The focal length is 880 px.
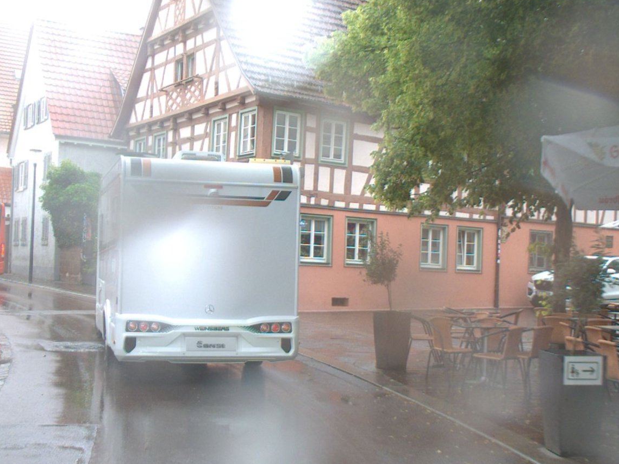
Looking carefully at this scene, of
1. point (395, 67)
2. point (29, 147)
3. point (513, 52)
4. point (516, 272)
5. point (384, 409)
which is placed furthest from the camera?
point (29, 147)

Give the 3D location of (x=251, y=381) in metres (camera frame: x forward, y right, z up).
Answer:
(10.26, -0.68, -1.68)

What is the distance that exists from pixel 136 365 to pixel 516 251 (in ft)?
65.7

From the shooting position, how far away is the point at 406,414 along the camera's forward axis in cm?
867

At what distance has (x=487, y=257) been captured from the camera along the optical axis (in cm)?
2722

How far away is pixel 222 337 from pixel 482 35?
4781mm

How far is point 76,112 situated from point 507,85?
29.0 metres

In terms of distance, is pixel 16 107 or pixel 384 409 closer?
pixel 384 409

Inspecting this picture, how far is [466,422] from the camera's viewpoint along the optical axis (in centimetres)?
822

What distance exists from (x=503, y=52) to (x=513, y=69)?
359mm

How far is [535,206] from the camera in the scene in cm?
1489

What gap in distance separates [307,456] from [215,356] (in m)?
1.55

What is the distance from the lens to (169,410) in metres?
9.81

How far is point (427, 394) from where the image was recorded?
9789 mm

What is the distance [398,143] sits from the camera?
11.8m

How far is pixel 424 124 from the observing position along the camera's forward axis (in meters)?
12.3

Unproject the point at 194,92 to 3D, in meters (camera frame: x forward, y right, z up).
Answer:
(25.92, -3.40, 3.95)

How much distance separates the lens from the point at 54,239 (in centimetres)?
3676

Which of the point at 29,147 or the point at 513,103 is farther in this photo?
the point at 29,147

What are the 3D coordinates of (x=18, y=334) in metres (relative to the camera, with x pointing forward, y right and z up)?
(15.54, -5.25, -1.76)

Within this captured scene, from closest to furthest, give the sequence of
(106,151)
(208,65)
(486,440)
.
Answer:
(486,440) < (208,65) < (106,151)

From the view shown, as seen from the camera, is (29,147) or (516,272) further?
(29,147)

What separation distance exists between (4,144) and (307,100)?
31.6 metres
